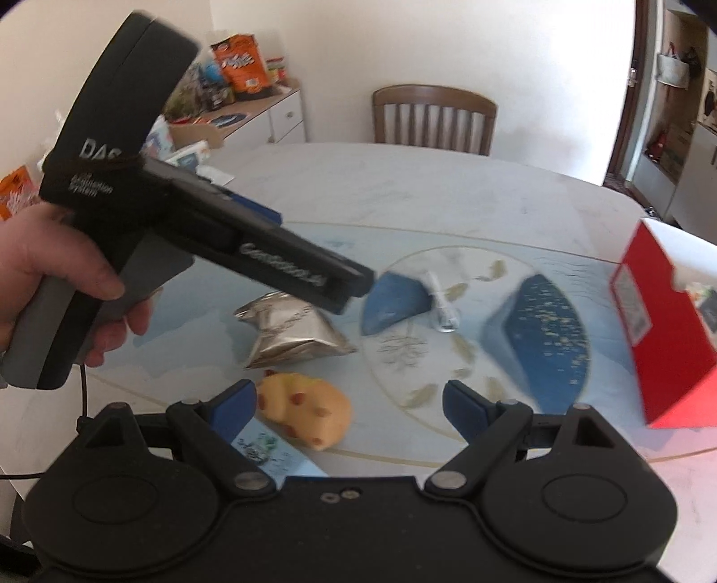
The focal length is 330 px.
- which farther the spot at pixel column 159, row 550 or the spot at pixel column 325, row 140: The spot at pixel column 325, row 140.
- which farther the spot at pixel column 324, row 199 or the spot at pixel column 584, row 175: The spot at pixel column 584, row 175.
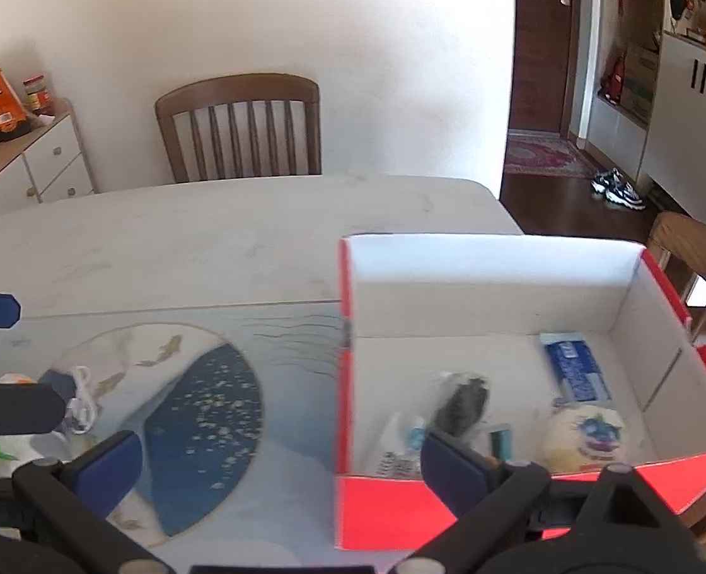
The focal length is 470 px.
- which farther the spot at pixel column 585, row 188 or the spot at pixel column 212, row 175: The spot at pixel column 585, row 188.
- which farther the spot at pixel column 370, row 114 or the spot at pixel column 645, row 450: The spot at pixel column 370, row 114.
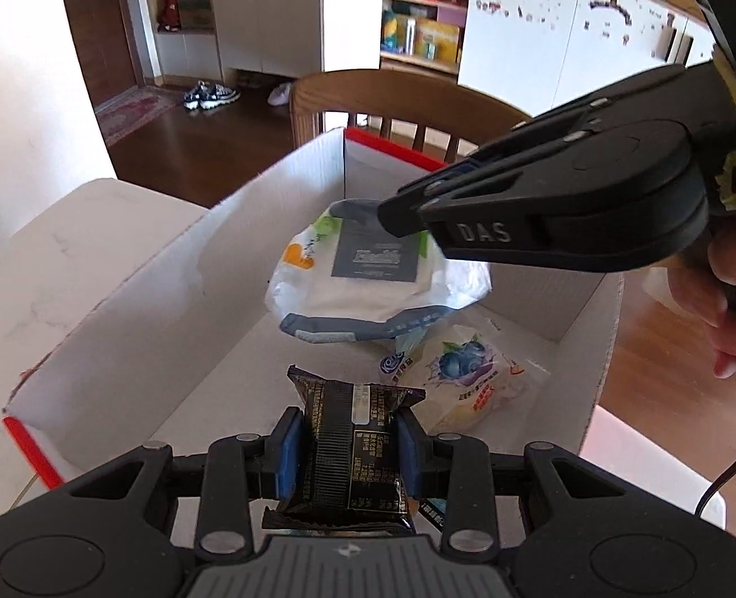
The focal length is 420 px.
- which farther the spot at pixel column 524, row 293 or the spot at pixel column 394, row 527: The spot at pixel column 524, row 293.
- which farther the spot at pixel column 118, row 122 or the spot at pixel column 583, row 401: The spot at pixel column 118, row 122.
